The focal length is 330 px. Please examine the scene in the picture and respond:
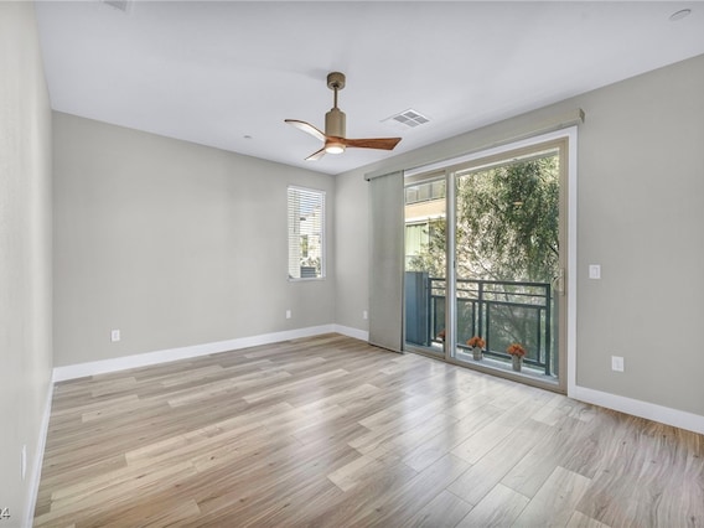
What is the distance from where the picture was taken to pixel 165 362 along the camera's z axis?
3.80 meters

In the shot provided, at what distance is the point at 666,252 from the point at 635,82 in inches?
54.3

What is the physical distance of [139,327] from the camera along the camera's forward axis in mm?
3630

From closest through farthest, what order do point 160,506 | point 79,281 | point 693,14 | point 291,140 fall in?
point 160,506 → point 693,14 → point 79,281 → point 291,140

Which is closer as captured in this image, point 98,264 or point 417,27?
point 417,27

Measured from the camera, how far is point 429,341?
453cm

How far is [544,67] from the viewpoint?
2.58 metres

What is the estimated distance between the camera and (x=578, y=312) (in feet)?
10.1

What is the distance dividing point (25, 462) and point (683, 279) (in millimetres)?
4216

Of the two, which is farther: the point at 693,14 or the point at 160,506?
the point at 693,14

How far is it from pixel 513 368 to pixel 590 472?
1.66 meters

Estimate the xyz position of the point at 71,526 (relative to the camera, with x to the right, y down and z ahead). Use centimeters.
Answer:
(-133, 124, 149)

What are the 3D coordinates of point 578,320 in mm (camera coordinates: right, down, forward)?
(2020, 506, 3071)

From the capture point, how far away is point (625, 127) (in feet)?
9.26

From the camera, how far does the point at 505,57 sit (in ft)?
8.00

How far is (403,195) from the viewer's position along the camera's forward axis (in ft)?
14.7

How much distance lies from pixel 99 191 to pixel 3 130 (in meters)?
2.60

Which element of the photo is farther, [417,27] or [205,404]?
[205,404]

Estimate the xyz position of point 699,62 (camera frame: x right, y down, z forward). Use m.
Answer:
(2.50, -1.46, 2.51)

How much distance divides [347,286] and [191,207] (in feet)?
8.60

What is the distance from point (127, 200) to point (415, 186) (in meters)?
3.51

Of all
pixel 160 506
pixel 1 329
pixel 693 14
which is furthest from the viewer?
pixel 693 14

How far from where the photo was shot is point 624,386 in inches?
112
